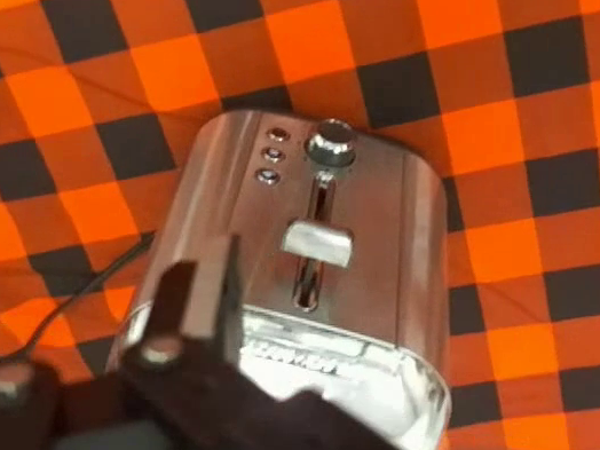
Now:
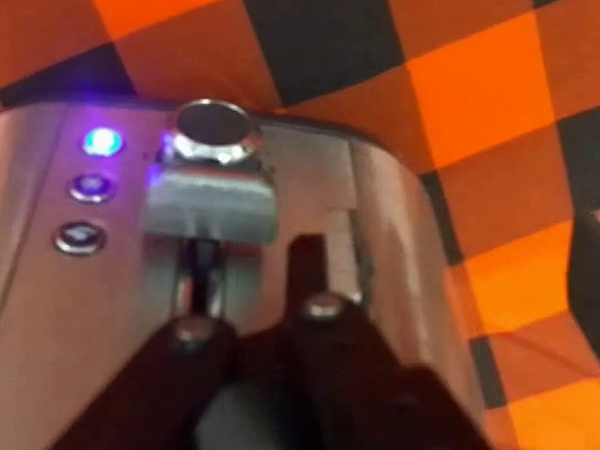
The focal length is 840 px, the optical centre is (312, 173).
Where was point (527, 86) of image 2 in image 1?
[508, 137]
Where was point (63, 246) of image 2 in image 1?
[260, 179]
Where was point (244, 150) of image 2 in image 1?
[348, 148]
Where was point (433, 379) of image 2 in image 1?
on the gripper
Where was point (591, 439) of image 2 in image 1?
[540, 363]
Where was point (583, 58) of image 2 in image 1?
[541, 126]
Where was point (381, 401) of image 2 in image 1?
on the gripper
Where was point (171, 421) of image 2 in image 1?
on the gripper
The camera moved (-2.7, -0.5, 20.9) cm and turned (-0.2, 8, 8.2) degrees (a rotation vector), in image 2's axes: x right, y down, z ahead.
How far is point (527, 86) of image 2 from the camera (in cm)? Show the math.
Match in image 1: (508, 137)
Lens distortion: small
Corrected for the turn = (508, 137) rotated by (0.2, -8, -8.2) degrees = (381, 116)
Disparity in x = 381 - 527 = -146 px
Pixels from centre = 381 - 312 = 69 px
Depth = (focal length * move right - pixels from centre * move ahead) / disparity = (840 * (-2.7) - 69 * 20.9) / (-146) = (-2268 - 1442.1) / (-146) = -3710.1 / (-146) = 25.4 cm
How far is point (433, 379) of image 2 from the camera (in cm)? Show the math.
Match in image 1: it moves with the camera, so can't triangulate
Depth by eye: about 10.3 cm
